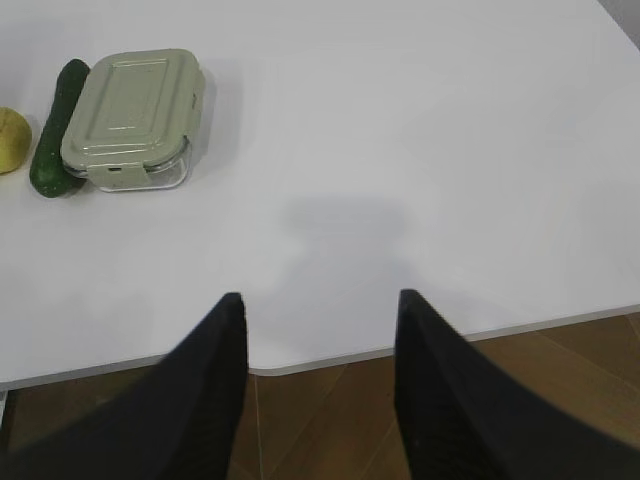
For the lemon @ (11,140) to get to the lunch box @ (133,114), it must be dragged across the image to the right.
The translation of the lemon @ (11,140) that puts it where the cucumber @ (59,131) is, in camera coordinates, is 52 millimeters right, 5 millimeters up and 16 millimeters back.
